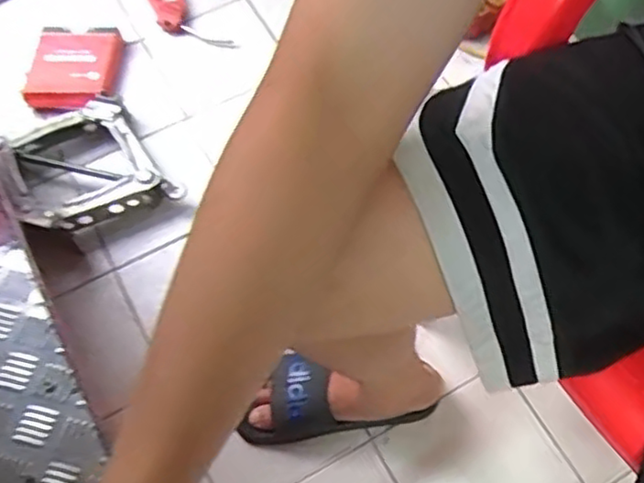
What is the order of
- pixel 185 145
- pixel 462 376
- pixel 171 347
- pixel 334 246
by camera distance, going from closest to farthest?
pixel 171 347 < pixel 334 246 < pixel 462 376 < pixel 185 145

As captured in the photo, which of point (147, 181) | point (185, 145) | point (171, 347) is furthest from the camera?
point (185, 145)

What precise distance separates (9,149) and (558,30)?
850 mm

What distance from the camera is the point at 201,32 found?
1.185m

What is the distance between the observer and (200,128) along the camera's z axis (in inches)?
44.51

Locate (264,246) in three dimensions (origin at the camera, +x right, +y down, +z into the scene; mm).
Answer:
(-25, 3, 315)

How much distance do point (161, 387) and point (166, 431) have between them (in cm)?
1.9

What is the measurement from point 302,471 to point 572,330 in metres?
0.481

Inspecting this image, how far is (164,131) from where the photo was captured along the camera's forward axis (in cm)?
110.8

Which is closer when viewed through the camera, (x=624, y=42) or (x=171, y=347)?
(x=171, y=347)

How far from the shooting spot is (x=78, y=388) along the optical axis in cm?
72.6

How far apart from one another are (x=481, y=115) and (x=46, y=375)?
1.813ft

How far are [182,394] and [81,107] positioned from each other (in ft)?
2.905

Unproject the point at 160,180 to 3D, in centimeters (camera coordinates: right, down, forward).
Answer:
(-22.8, -8.7, 100.7)

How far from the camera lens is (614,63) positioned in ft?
1.489

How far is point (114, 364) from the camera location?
93.4 centimetres

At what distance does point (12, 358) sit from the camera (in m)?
0.748

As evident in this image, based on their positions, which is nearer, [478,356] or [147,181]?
[478,356]

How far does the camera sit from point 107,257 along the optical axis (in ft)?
3.264

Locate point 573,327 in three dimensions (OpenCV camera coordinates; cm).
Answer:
(17.6, 6.0, 45.0)

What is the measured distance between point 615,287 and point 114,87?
2.934 feet

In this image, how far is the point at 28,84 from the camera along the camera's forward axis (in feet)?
3.909

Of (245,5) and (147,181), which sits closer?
(147,181)
